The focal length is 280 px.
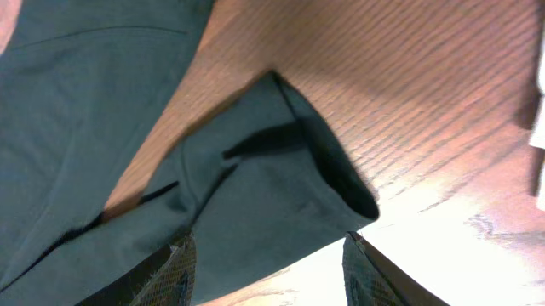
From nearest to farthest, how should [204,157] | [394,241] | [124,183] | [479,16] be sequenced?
[479,16], [394,241], [204,157], [124,183]

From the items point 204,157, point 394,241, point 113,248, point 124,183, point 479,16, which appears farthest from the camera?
point 113,248

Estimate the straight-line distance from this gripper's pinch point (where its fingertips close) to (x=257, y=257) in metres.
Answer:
0.117

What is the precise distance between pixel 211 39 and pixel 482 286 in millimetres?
229

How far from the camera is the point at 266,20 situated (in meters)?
0.166

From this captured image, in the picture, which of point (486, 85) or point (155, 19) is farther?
point (155, 19)

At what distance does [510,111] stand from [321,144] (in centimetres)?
10.0

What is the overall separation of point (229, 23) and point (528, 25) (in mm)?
157

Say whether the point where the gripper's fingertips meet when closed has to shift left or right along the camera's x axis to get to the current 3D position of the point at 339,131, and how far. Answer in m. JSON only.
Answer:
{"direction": "right", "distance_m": 0.043}

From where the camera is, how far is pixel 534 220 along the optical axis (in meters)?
0.152

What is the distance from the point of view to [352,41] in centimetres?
15.6

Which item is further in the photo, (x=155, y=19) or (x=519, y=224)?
(x=155, y=19)

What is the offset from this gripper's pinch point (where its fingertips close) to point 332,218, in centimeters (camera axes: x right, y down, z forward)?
(4.1, 0.9, 8.5)

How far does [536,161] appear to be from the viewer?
0.478 ft

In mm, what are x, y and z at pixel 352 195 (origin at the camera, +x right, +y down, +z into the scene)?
(52, 28, 176)

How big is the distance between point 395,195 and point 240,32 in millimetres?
140

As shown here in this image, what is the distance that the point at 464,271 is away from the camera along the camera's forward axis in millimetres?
168

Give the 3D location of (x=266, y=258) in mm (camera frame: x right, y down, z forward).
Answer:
(-2, 78, 202)

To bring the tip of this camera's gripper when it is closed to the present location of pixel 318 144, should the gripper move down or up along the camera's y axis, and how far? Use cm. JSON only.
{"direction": "up", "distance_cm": 3.9}

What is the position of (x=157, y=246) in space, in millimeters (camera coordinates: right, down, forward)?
(-94, 79, 231)

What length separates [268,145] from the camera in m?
0.183

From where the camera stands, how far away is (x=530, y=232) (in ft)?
0.505

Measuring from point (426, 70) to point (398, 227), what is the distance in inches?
3.74

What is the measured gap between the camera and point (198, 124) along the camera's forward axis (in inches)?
7.66

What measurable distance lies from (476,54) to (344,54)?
0.067 m

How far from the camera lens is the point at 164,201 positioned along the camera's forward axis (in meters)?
0.218
